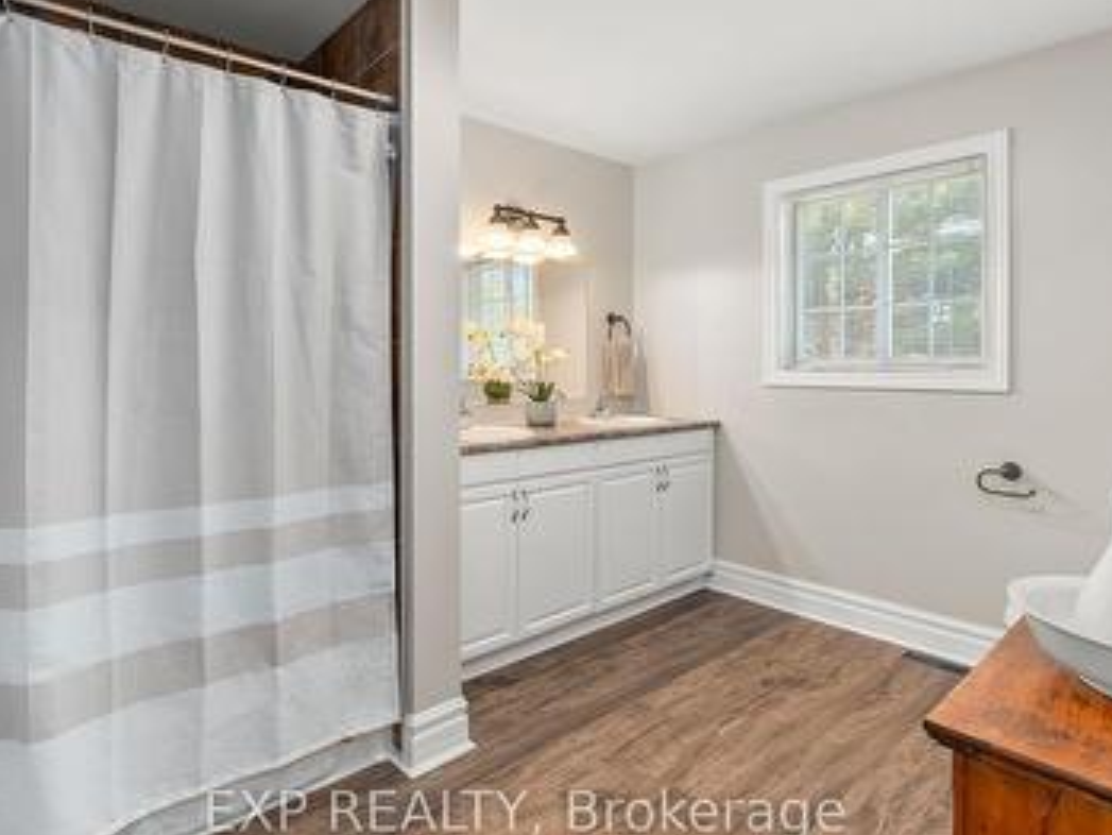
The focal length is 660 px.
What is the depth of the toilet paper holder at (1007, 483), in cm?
249.0
